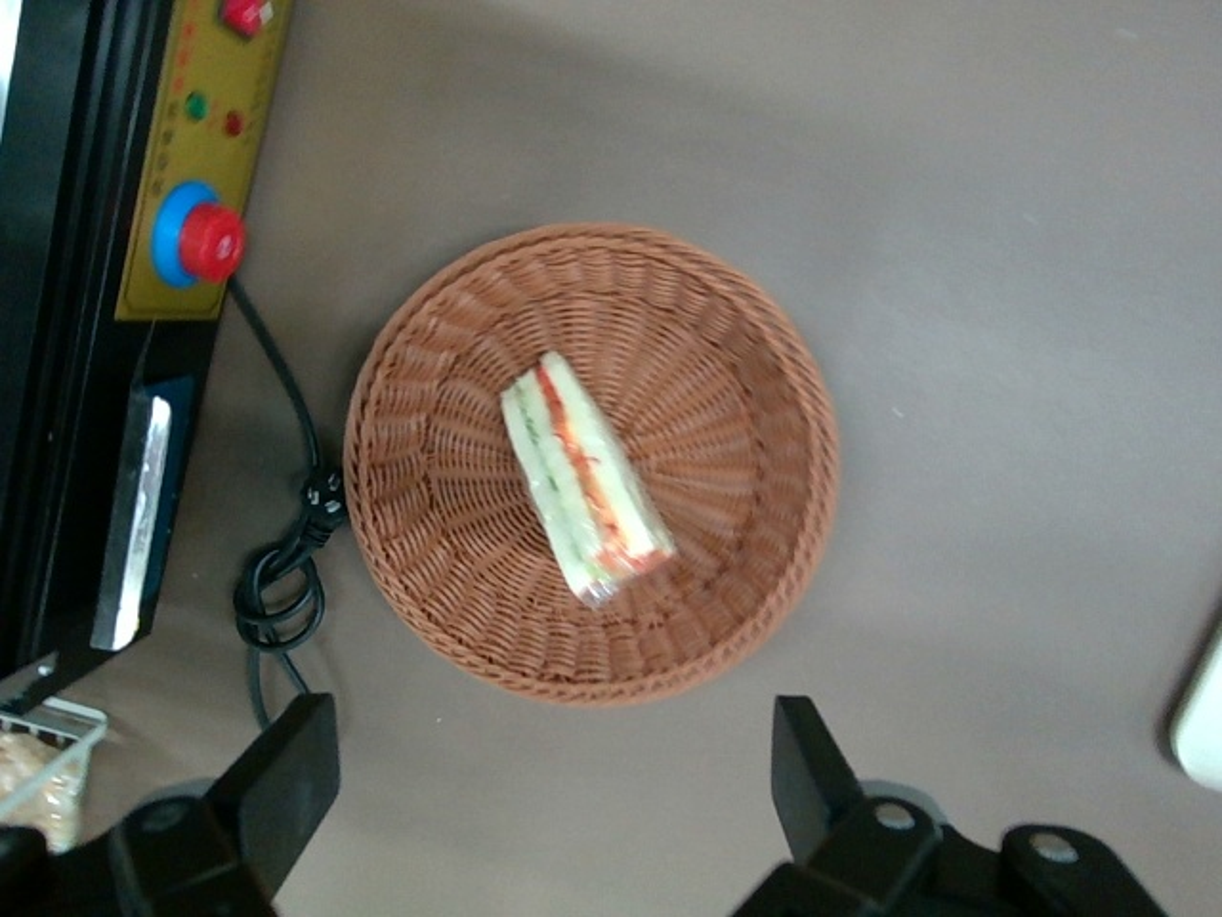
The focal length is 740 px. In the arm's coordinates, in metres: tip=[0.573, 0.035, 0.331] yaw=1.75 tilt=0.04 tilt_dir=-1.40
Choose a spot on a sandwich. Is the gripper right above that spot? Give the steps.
Sandwich: pixel (583, 484)
Going straight down, the gripper lands at: (606, 496)
Gap right in the image: about -0.012 m
Gap up in the image: about 0.004 m
Image right, in the arm's axes = (cos(yaw), sin(yaw)) = (cos(1.75), sin(1.75)) = (-0.178, 0.984)
Image up, in the arm's axes = (-sin(yaw), cos(yaw)) = (-0.984, -0.178)
Move = gap right * image right + gap up * image up = -0.012 * (-0.178, 0.984) + 0.004 * (-0.984, -0.178) = (-0.002, -0.013) m
New position = tip + move = (0.573, 0.035) + (-0.002, -0.013) = (0.571, 0.022) m
Length of the move = sqrt((-0.002)^2 + (-0.013)^2) = 0.013 m
Lined up (within 0.02 m)? 0.013 < 0.02, so yes
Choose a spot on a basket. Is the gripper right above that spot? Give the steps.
Basket: pixel (764, 362)
Going straight down, the gripper lands at: (606, 496)
Gap right in the image: about 0.092 m
Gap up in the image: about 0.067 m
Image right, in the arm's axes = (cos(yaw), sin(yaw)) = (cos(1.75), sin(1.75)) = (-0.178, 0.984)
Image up, in the arm's axes = (-sin(yaw), cos(yaw)) = (-0.984, -0.178)
Move = gap right * image right + gap up * image up = 0.092 * (-0.178, 0.984) + 0.067 * (-0.984, -0.178) = (-0.082, 0.079) m
New position = tip + move = (0.573, 0.035) + (-0.082, 0.079) = (0.491, 0.114) m
Length of the move = sqrt((-0.082)^2 + 0.079^2) = 0.114 m
Lined up (within 0.02 m)? 0.114 >= 0.02, so no
